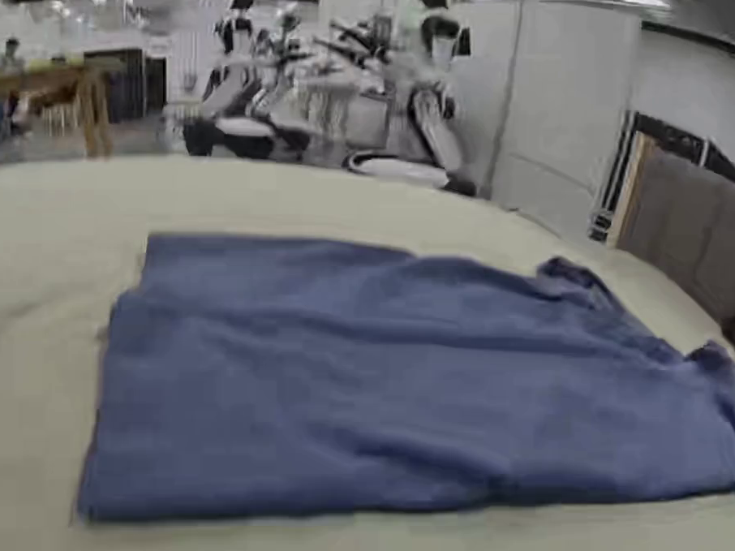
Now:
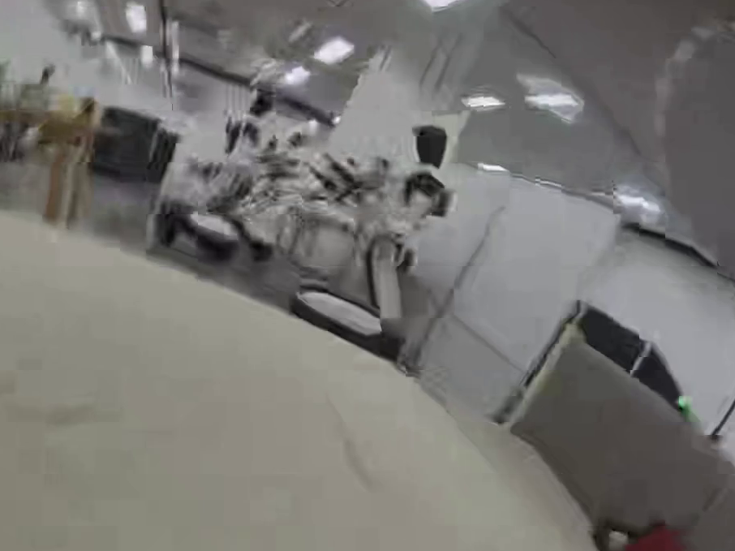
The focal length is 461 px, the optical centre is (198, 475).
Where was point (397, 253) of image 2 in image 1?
[438, 102]
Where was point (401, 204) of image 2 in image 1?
[423, 54]
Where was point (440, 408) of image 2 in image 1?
[556, 235]
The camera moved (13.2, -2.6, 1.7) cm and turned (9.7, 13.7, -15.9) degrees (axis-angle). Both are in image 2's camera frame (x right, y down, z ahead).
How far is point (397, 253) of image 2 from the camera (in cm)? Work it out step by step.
Match in image 1: (438, 102)
Lens distortion: too large to triangulate
Depth ≈ 223.4 cm
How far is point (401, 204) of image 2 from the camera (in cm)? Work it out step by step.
Match in image 1: (423, 54)
Lens distortion: too large to triangulate
Depth ≈ 201.4 cm
